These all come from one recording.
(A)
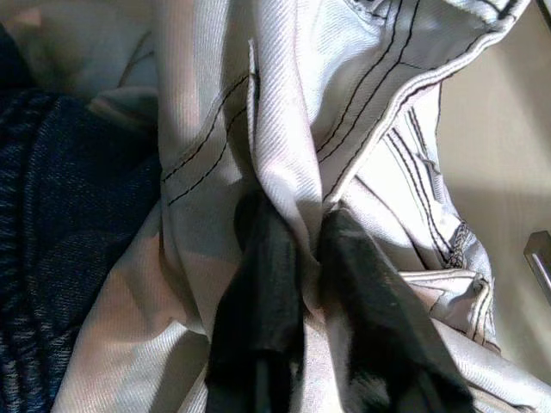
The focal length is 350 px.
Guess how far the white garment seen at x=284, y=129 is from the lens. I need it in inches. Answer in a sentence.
The range from the camera to the white garment seen at x=284, y=129 is 3.0 inches.
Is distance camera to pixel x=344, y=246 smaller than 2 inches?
no
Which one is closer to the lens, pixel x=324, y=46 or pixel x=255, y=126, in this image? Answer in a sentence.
Between pixel x=324, y=46 and pixel x=255, y=126, the one that comes first in depth is pixel x=255, y=126.
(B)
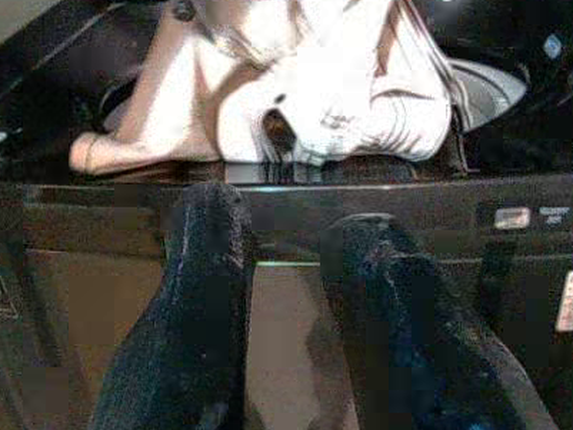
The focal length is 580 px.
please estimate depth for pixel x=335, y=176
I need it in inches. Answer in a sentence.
The camera sees pixel x=335, y=176 at a depth of 14.6 inches.
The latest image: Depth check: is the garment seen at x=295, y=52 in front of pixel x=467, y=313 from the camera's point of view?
no
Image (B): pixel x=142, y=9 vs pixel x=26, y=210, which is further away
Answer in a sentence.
Depth comparison of pixel x=142, y=9 and pixel x=26, y=210: the farther is pixel x=142, y=9.
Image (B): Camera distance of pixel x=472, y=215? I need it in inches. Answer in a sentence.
The camera is separated from pixel x=472, y=215 by 12.6 inches.
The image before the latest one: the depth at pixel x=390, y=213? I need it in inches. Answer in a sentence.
The range from the camera to pixel x=390, y=213 is 4.4 inches.
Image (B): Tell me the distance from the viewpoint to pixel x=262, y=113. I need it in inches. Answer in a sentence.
The distance between the lens and pixel x=262, y=113 is 15.0 inches.
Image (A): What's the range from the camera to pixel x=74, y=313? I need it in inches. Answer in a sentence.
Measured from the camera, pixel x=74, y=313 is 3.4 inches away.
